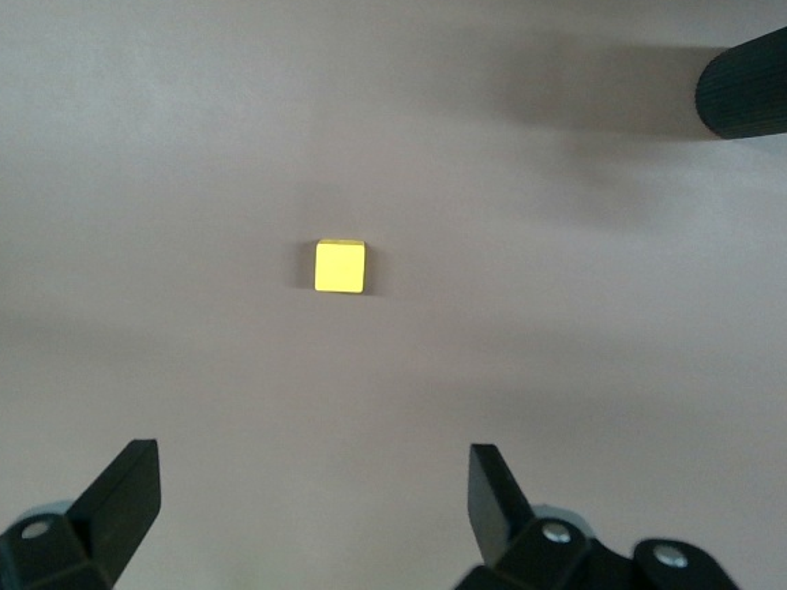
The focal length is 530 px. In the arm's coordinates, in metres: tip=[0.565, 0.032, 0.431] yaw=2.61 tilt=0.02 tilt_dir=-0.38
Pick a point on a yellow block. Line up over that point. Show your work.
Yellow block: pixel (340, 266)
Where the gripper would land: (348, 278)
Error right in the picture ≈ -0.009 m
Error up in the picture ≈ 0.013 m
Picture right, in the arm's axes = (cos(yaw), sin(yaw)) = (cos(2.61), sin(2.61)) = (-0.862, 0.507)
Picture up, in the arm's axes = (-sin(yaw), cos(yaw)) = (-0.507, -0.862)
Move = error right · picture right + error up · picture up = -0.009 · (-0.862, 0.507) + 0.013 · (-0.507, -0.862) = (0.001, -0.016) m
Goal = tip + move = (0.565, 0.032) + (0.001, -0.016) = (0.566, 0.016) m
Length of the move = √(0.001² + (-0.016)²) = 0.016 m
Lined up already (within 0.02 m)? 0.016 < 0.02, so yes
